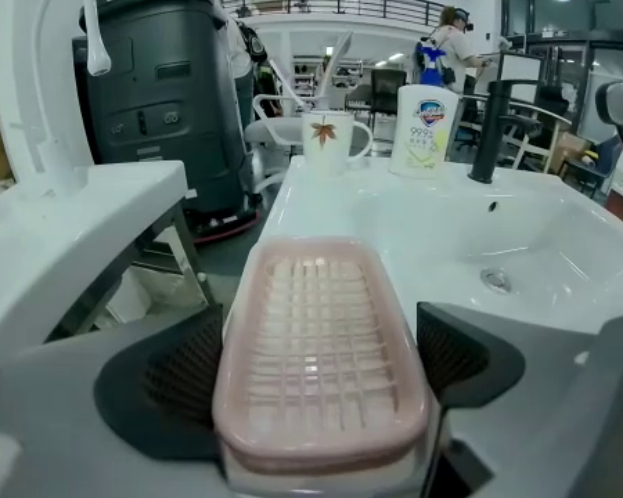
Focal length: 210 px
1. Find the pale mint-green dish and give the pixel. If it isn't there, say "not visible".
not visible
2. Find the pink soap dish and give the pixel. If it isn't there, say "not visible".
317,350
